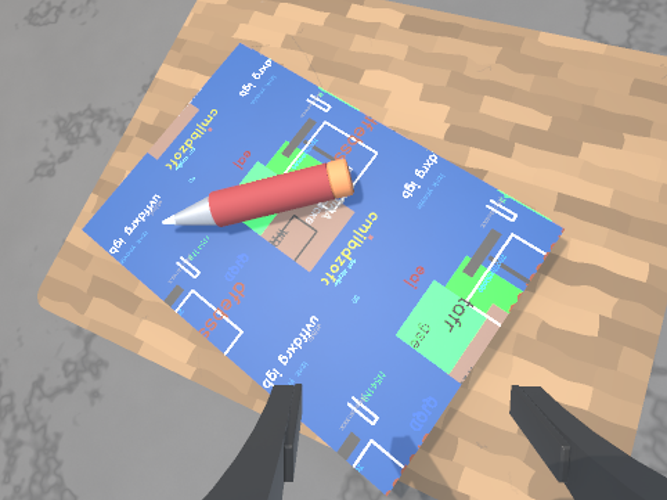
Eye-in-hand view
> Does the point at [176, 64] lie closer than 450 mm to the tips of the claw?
yes
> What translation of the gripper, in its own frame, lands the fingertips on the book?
Roughly 22 mm to the left, 12 mm up and 102 mm forward.
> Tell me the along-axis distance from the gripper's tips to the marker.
About 104 mm, forward only.
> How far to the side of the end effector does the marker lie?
About 50 mm to the left.
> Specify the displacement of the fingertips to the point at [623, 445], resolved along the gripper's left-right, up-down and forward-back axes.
104 mm to the right, 56 mm down and 63 mm forward in the gripper frame.
